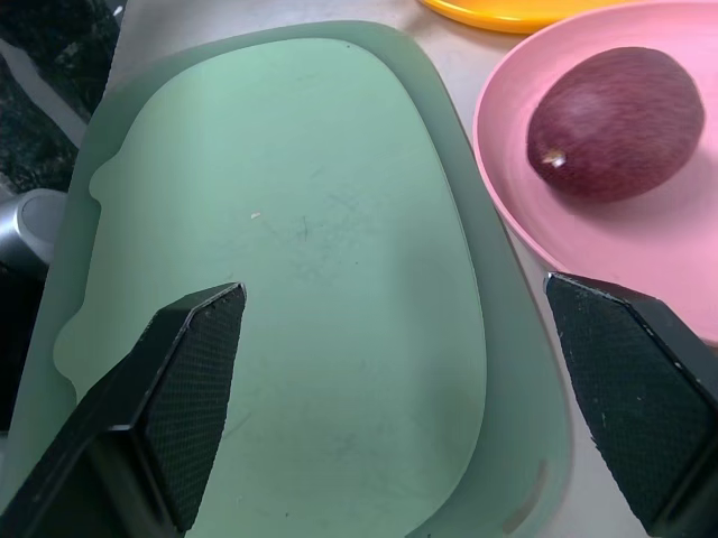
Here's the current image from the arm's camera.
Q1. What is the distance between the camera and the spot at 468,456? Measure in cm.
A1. 15.7cm

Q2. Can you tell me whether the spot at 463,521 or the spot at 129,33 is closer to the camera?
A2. the spot at 463,521

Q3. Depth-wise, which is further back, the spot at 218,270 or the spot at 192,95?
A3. the spot at 192,95

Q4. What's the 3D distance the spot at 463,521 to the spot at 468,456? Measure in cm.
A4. 2.1cm

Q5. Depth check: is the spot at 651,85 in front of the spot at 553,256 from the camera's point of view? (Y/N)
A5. Y

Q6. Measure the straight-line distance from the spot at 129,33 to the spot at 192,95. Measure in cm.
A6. 12.8cm

